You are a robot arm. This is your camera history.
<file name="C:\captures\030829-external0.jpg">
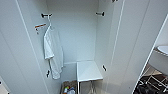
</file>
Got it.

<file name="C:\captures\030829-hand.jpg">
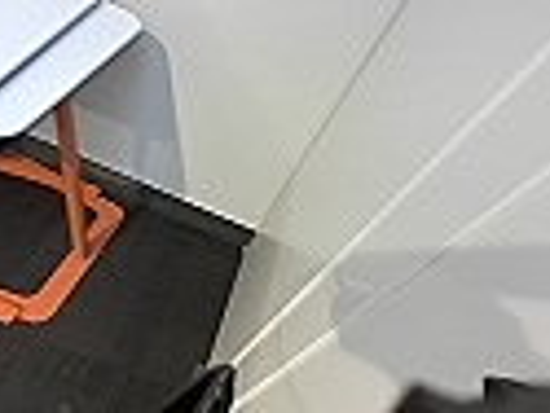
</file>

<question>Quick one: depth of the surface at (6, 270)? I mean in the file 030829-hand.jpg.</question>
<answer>991 millimeters</answer>
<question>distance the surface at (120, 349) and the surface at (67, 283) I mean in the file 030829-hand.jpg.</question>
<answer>222 millimeters</answer>
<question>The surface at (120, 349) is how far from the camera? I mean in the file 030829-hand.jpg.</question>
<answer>994 millimeters</answer>
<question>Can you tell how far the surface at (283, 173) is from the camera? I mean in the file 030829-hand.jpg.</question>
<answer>1146 millimeters</answer>
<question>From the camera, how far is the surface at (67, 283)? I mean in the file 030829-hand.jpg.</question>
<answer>1028 millimeters</answer>
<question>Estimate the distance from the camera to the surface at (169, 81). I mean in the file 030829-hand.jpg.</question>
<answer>998 millimeters</answer>
